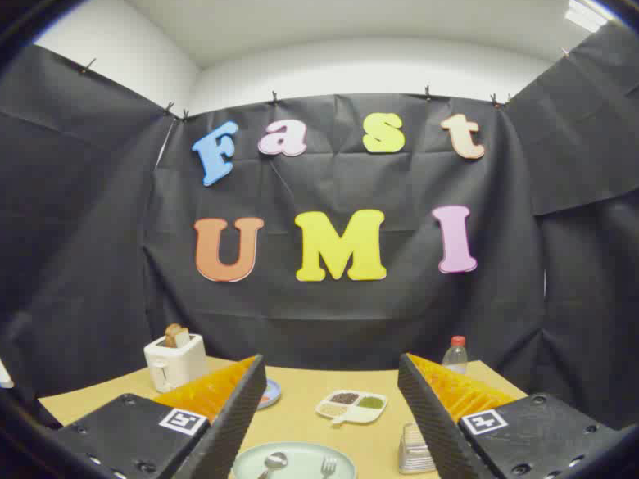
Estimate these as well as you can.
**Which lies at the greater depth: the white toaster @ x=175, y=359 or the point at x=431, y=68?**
the point at x=431, y=68

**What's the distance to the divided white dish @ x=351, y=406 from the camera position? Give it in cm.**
52.0 centimeters

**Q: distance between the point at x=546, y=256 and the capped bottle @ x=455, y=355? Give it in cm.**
72.9 centimeters

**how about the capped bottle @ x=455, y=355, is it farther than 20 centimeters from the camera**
yes

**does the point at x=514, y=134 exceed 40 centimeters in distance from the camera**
yes

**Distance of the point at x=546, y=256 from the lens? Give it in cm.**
77.5 centimeters

